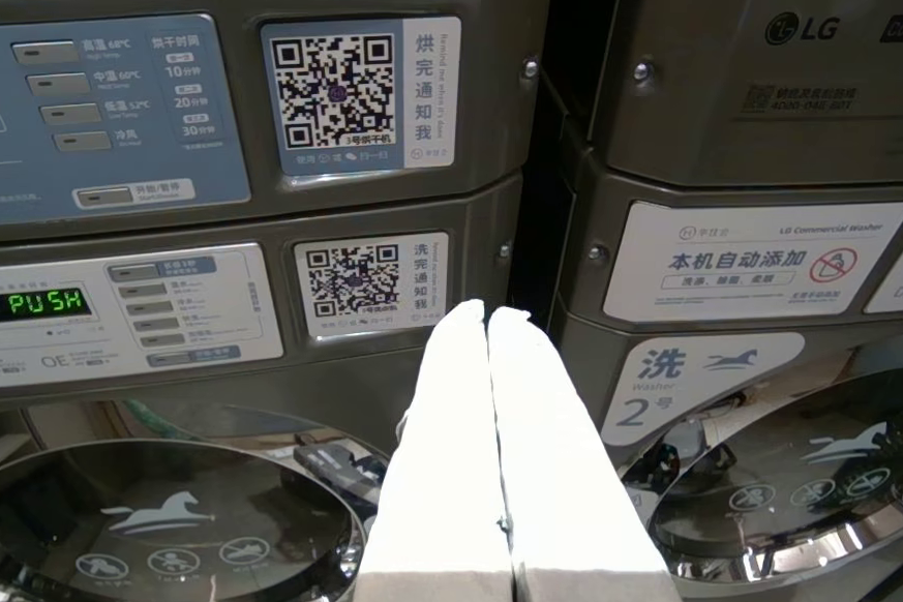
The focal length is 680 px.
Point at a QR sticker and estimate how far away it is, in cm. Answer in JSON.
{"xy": [333, 68], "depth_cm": 34.9}
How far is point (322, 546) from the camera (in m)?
0.76
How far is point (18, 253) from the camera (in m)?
0.40
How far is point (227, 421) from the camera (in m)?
0.57
